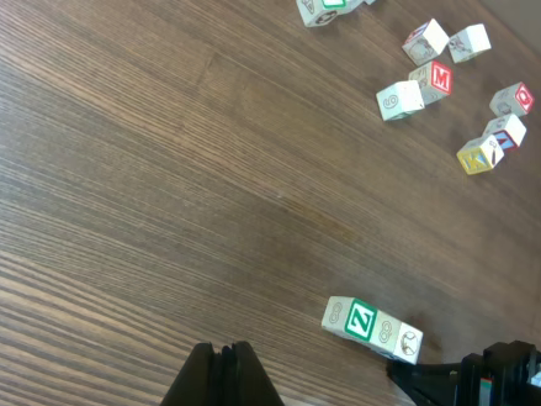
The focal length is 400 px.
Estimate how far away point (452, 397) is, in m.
0.302
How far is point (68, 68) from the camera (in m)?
0.292
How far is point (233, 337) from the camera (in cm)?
31.8
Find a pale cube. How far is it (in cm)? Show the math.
Position in the image: (401, 100)
Endpoints: (395, 84), (404, 116)
Size in the image = sqrt((404 - 395)**2 + (116 - 84)**2) = 33 px
Real size ~ 3.3 cm
Distance from the camera = focal length * real size / size in the image = 400 * 3.3 / 33 = 40.0 cm
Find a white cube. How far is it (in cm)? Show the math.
Position in the image: (425, 43)
Endpoints: (416, 29), (436, 56)
Size in the image = sqrt((436 - 416)**2 + (56 - 29)**2) = 34 px
Real size ~ 3.5 cm
Distance from the camera = focal length * real size / size in the image = 400 * 3.5 / 34 = 41.2 cm
